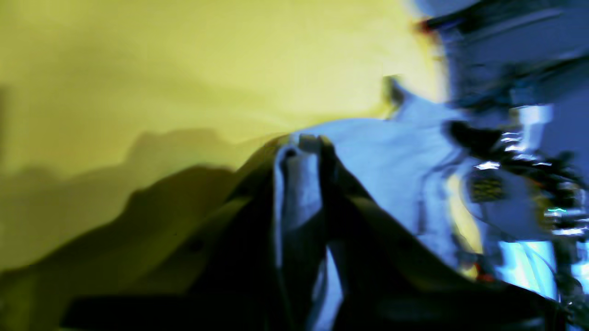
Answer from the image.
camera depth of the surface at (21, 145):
9.5 centimetres
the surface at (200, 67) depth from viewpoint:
15.2 centimetres
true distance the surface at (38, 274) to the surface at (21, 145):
5.0 centimetres
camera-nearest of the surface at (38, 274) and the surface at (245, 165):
the surface at (38, 274)
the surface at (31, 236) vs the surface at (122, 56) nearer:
the surface at (31, 236)
